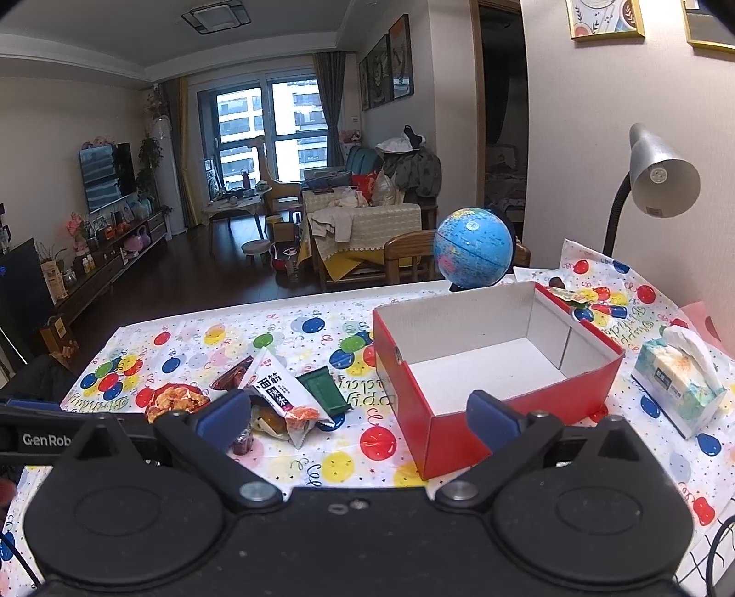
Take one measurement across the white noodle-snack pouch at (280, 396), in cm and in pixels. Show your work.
Physical size ≈ 11.0 cm
Edges: (252, 366), (311, 429)
Apparent size = √((311 − 252)² + (429 − 366)²) = 86 px
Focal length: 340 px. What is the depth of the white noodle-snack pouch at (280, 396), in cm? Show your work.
Distance = focal length × physical size ÷ apparent size = 340 × 11.0 ÷ 86 = 43.5 cm
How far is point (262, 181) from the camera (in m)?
4.107
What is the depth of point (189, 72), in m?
3.370
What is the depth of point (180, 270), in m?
3.036
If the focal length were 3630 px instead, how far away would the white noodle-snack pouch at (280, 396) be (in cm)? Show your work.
Distance = focal length × physical size ÷ apparent size = 3630 × 11.0 ÷ 86 = 464.3 cm
